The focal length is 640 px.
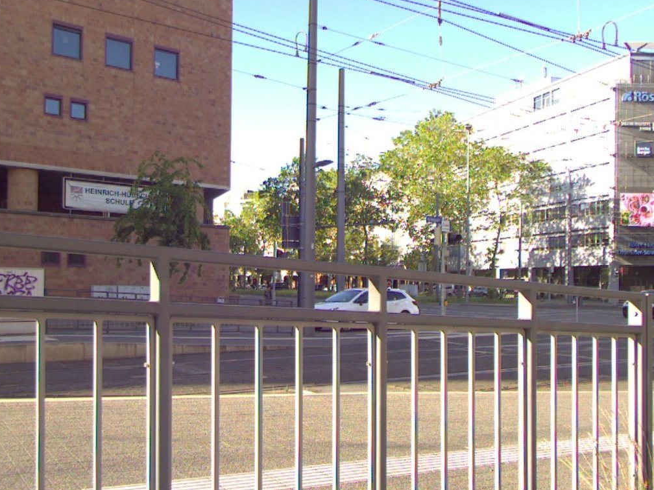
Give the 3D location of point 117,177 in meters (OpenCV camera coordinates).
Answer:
(-10.27, -3.16, 30.42)

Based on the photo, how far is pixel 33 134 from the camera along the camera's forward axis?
27785 millimetres

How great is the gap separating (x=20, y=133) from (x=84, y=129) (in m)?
3.01

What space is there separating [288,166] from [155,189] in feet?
153

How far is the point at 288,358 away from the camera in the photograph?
1121 cm

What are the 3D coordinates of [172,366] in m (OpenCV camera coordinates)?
(-2.49, 1.88, 10.00)

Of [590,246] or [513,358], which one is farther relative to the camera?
[590,246]

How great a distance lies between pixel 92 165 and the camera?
29538 mm

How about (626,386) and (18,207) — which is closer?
(626,386)

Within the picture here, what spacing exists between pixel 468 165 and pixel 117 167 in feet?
137

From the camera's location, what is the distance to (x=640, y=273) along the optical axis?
7674 centimetres

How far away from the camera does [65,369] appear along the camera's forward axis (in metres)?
9.07

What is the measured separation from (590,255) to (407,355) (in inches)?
2582

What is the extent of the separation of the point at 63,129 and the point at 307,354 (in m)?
21.8

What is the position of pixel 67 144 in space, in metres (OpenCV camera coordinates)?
(-12.08, -4.50, 28.76)

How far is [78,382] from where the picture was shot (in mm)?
8015

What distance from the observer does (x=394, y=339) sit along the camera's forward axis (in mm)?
15653

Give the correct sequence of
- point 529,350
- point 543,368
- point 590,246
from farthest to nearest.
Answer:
point 590,246 → point 529,350 → point 543,368

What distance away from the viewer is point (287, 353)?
12.0 m

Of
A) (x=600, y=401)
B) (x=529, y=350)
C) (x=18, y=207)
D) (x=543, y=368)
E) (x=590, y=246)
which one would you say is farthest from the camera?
(x=590, y=246)

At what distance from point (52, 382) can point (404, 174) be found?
65.6 meters

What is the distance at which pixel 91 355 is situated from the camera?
10894 mm

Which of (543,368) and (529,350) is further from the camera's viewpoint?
(529,350)
